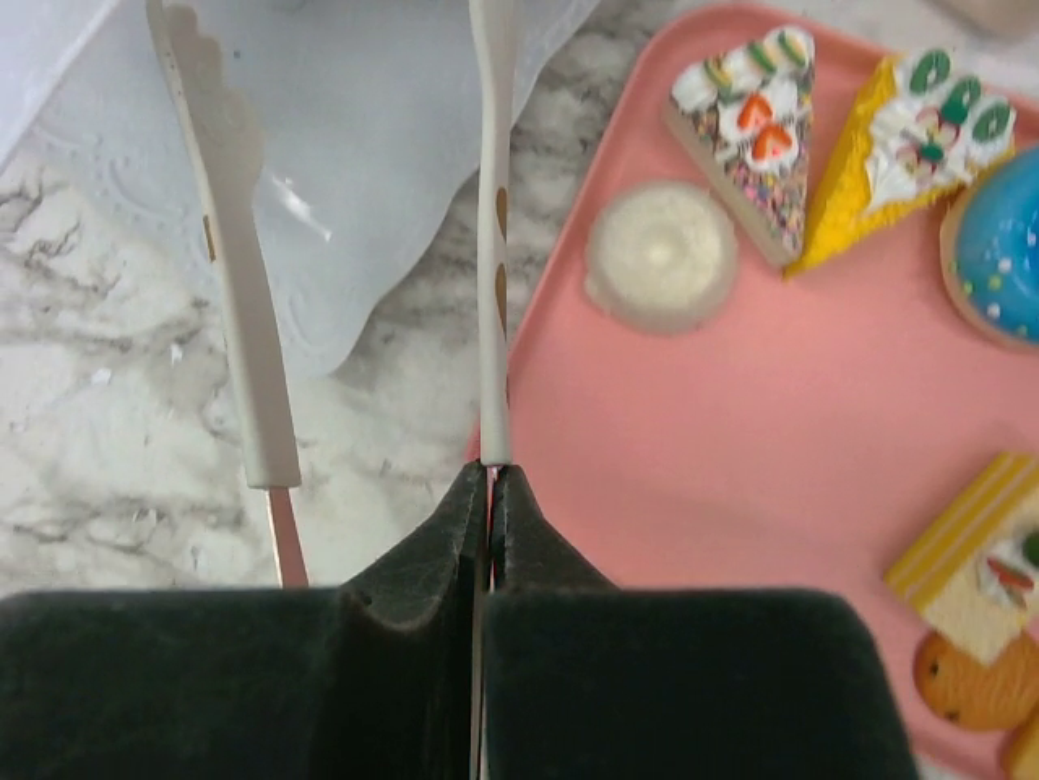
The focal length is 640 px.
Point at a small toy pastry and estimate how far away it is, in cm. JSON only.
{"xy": [926, 129], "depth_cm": 19.1}
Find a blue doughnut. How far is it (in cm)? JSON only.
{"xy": [994, 264], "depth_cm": 20.0}
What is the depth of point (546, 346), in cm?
25.4
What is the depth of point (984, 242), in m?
0.201
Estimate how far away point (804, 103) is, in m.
0.203
